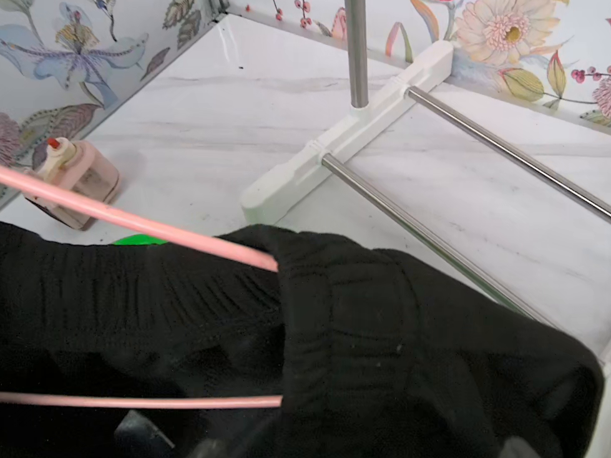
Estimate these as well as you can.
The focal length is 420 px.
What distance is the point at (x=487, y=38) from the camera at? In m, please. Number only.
0.580
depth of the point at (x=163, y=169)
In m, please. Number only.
0.598
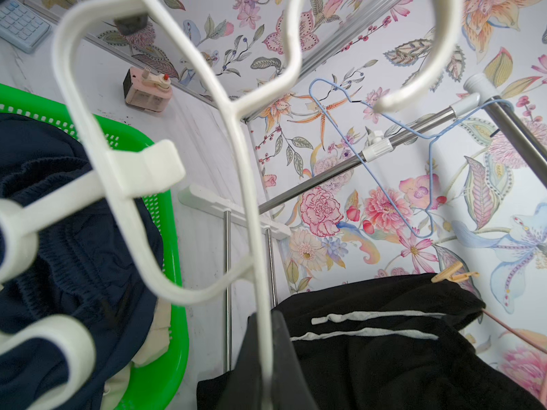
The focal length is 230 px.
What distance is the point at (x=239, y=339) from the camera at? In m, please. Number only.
0.509
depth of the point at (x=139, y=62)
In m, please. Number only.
0.574
